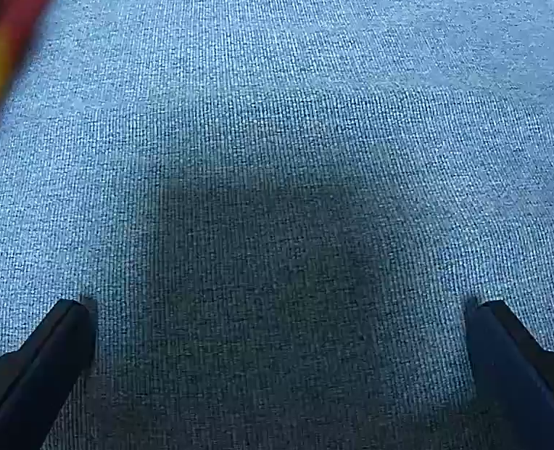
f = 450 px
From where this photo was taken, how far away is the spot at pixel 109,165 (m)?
It's 0.139 meters away.
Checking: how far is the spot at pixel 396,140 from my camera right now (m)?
Its depth is about 0.143 meters.
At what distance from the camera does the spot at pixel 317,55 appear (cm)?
It's roughly 16.2 centimeters from the lens.
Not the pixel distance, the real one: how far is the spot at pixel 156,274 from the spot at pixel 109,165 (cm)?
Close to 4.3 centimeters.
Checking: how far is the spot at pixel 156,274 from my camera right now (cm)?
I'd estimate 12.3 centimeters.
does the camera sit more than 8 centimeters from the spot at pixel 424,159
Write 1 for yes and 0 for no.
1
